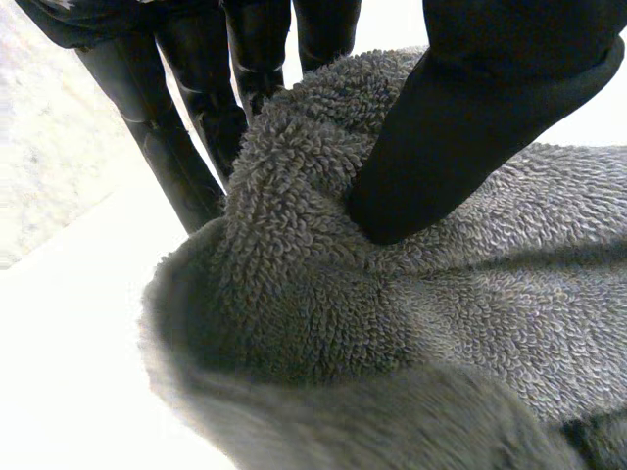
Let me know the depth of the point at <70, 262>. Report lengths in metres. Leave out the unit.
0.468
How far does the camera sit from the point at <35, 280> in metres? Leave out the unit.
0.469
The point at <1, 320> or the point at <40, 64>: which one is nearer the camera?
point at <1, 320>
